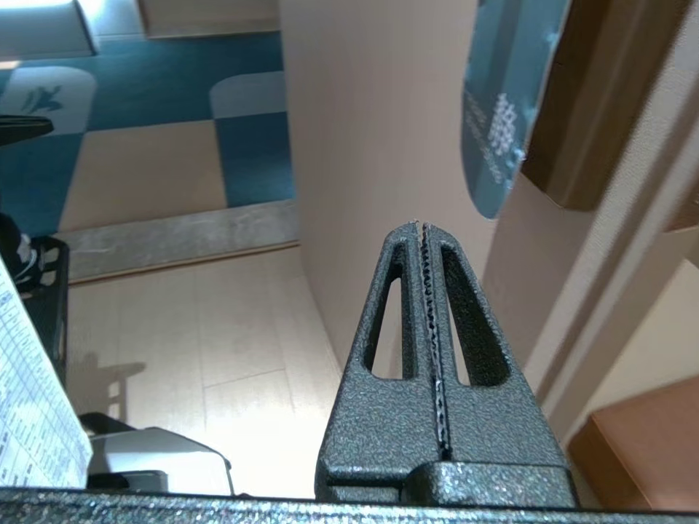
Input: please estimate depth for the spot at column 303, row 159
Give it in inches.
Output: About 43.0 in.
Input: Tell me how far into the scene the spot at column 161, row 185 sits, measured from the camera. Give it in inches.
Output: About 71.7 in.
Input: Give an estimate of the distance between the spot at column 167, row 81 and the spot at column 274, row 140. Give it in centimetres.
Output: About 88.8 cm.
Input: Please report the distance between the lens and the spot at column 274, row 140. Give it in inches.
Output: About 81.0 in.
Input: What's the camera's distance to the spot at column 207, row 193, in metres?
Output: About 1.774 m.
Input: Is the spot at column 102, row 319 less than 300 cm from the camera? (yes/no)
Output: Yes.
